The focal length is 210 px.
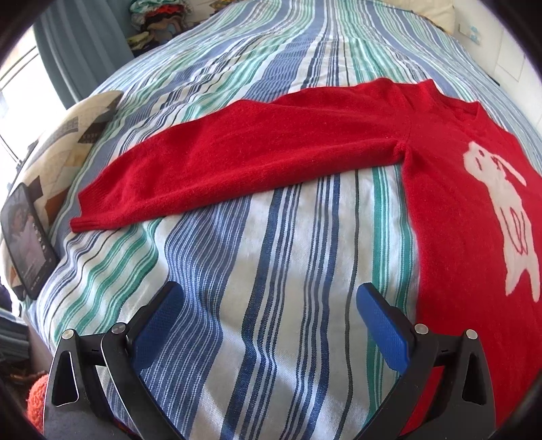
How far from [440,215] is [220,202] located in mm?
169

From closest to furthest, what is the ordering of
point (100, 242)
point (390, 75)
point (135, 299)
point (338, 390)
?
point (338, 390) → point (135, 299) → point (100, 242) → point (390, 75)

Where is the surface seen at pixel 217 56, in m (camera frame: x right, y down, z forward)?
(-0.108, -0.367, 0.339)

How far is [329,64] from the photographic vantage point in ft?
0.85

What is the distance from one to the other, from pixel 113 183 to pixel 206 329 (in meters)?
0.18

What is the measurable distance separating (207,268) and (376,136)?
17.4 centimetres

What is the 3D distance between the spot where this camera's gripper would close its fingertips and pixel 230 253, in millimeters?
28

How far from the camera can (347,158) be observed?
0.474 feet

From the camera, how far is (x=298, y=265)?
4.88 inches

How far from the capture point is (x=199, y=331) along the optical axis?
4.25 inches

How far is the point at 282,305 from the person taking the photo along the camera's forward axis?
0.11 metres

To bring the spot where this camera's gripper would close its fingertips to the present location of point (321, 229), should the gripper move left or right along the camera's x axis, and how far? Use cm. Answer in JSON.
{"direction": "right", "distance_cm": 3.6}

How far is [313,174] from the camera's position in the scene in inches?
5.78

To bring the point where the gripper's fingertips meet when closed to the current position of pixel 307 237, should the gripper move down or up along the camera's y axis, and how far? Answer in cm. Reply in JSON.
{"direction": "up", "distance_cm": 2.6}

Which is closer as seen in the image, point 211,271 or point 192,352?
point 192,352

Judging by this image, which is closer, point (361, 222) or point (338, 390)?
point (338, 390)

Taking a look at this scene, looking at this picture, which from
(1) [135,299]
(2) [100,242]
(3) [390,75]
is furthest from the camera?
(3) [390,75]

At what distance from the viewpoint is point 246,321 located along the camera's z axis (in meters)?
0.11

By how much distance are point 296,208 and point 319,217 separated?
0.055 feet

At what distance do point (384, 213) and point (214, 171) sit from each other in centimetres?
13.2

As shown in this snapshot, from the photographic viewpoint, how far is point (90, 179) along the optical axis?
0.640 feet

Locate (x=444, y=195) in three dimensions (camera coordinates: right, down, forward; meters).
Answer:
(0.145, -0.024, 0.123)

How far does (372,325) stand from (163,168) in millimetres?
196

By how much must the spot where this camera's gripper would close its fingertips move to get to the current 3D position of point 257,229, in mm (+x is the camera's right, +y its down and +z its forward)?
(-6, -31, 7)

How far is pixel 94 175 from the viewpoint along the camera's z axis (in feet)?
0.64

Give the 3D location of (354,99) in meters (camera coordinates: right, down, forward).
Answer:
(0.094, -0.135, 0.181)

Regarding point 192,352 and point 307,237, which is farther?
point 307,237
